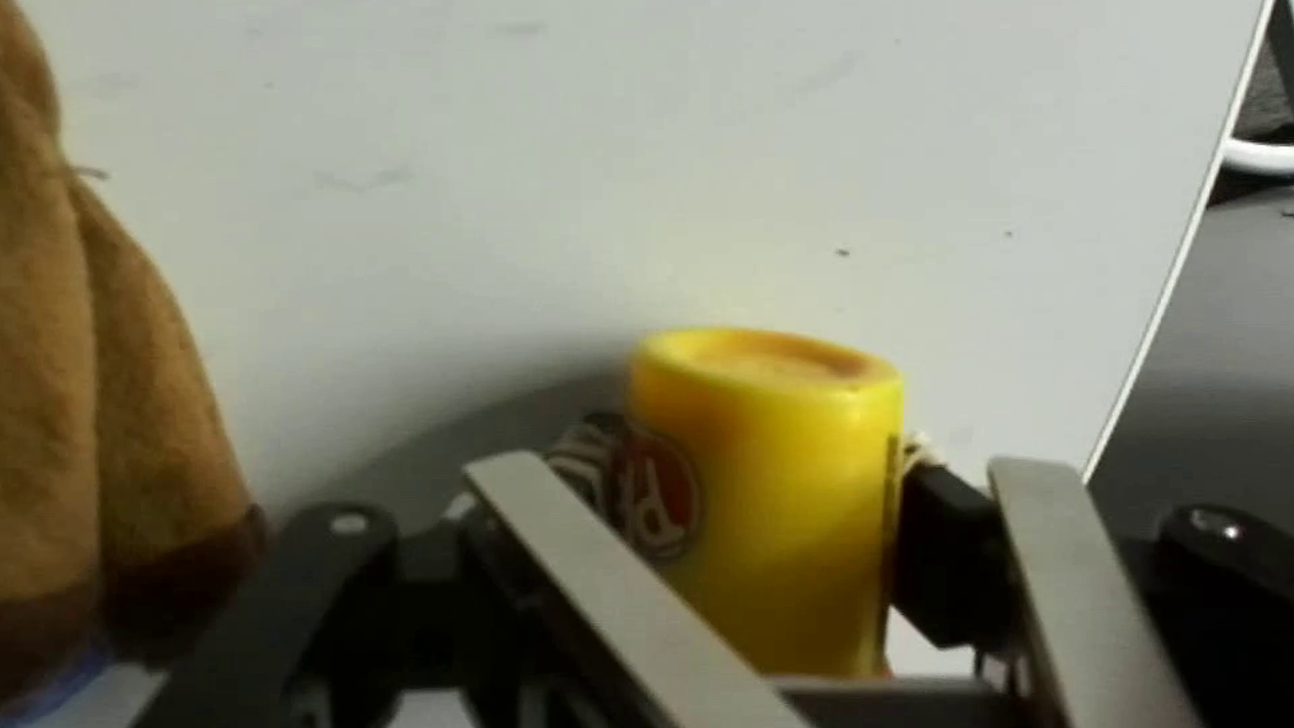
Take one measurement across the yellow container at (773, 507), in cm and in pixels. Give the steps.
Actual span ≈ 3.9 cm
Opposite edges: (611, 487), (895, 514)
Apparent span = √((895 − 611)² + (514 − 487)²) = 285 px
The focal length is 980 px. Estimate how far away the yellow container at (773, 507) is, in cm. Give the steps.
Distance = focal length × actual span ÷ apparent span = 980 × 3.9 ÷ 285 = 13.4 cm
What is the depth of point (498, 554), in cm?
11.5
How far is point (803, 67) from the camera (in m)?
0.153
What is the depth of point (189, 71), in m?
0.151
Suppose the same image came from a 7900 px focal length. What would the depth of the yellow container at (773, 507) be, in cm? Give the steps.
Distance = focal length × actual span ÷ apparent span = 7900 × 3.9 ÷ 285 = 108.1 cm
